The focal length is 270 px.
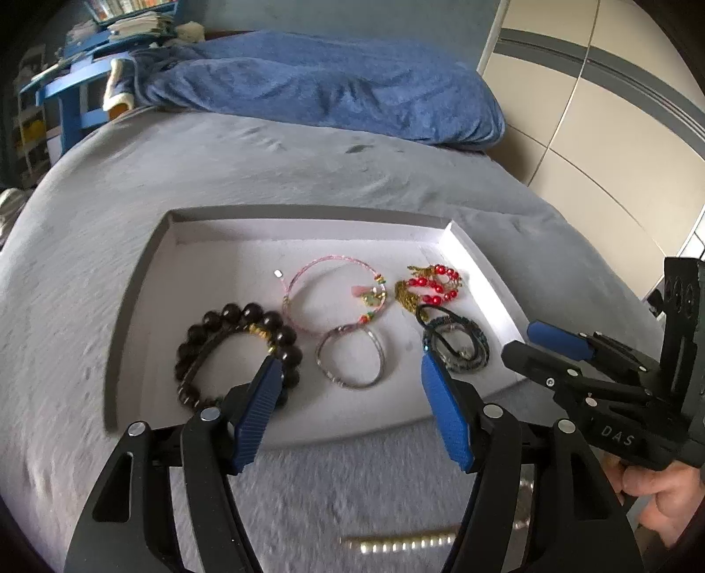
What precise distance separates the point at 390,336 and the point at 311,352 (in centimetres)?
6.1

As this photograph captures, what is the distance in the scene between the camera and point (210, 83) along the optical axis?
0.54 m

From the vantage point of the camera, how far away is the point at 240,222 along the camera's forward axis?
21.9 cm

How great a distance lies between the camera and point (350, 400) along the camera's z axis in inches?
6.17

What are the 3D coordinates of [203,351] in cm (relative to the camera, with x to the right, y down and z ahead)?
(-9.4, 3.8, 14.9)

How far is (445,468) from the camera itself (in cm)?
13.6

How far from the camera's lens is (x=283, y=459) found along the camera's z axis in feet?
0.41

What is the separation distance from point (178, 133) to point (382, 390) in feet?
2.03

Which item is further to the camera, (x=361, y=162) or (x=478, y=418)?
(x=361, y=162)

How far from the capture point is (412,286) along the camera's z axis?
24.0 centimetres

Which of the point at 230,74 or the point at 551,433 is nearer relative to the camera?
the point at 551,433

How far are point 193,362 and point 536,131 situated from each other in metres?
1.73

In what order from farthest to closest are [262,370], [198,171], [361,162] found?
[361,162] > [198,171] > [262,370]

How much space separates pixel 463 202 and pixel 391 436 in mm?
431

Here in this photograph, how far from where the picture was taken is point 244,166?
0.35 metres

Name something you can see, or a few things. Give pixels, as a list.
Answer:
- silver bangle (350, 359)

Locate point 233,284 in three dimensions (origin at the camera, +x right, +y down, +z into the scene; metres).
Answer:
(-0.093, -0.006, 0.197)

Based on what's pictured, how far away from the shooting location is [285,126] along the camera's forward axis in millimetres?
593
